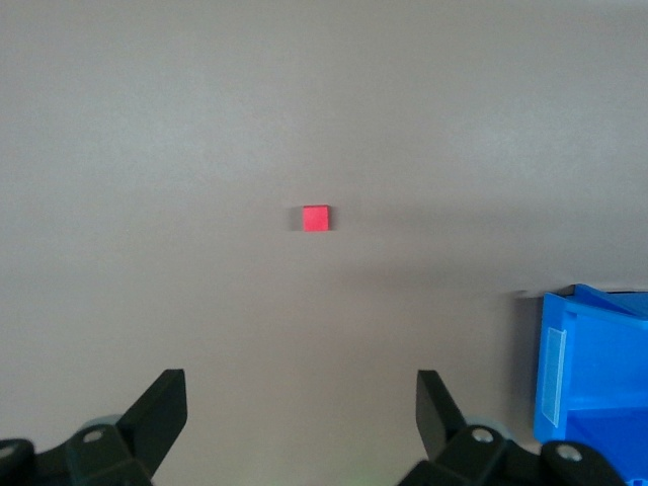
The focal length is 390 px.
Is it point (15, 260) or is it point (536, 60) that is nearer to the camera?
point (536, 60)

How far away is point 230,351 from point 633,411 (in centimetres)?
68.1

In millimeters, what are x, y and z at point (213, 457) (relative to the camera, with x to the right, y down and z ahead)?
(-195, 359, 667)

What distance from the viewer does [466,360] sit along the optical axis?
0.64m

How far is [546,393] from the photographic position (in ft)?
1.99

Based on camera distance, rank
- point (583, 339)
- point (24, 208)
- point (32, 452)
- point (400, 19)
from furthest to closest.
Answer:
point (583, 339)
point (24, 208)
point (400, 19)
point (32, 452)

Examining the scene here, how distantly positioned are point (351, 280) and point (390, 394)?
20.6cm

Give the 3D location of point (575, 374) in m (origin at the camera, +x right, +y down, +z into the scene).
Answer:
(0.412, 0.210, 0.645)

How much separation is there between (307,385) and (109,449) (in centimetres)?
57.1

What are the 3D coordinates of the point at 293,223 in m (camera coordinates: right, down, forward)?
(-0.051, -0.036, 0.595)

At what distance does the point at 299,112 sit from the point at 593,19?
427 millimetres

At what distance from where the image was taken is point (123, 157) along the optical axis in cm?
56.9

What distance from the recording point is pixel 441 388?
13.4cm

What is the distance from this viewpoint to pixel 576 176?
0.58 metres

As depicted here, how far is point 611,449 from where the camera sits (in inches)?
23.11

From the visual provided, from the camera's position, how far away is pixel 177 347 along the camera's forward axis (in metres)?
0.63

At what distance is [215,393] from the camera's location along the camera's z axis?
64.4cm

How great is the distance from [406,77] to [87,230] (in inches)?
20.55

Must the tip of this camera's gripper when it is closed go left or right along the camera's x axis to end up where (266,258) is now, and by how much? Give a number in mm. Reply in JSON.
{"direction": "left", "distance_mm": 82}

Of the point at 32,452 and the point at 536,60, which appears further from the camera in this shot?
the point at 536,60

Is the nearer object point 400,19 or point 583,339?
point 400,19

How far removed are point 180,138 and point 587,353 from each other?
72.4 cm

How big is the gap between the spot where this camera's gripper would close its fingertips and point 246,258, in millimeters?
456

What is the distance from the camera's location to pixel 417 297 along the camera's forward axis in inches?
24.35

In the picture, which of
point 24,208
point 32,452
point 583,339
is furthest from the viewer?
point 583,339

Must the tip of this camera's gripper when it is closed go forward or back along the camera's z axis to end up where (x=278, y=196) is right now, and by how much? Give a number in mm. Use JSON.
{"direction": "forward", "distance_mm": 424}

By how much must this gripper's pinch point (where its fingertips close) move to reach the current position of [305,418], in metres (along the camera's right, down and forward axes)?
(-0.026, 0.225, 0.490)
